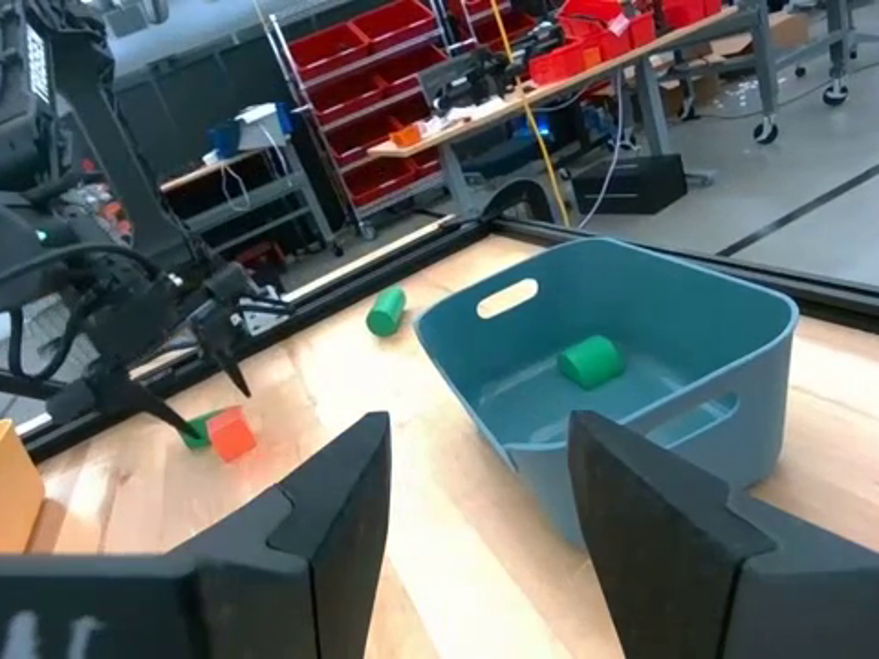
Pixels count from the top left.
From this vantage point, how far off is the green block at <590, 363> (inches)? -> 15.5in.
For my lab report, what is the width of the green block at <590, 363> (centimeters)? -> 3.7cm.
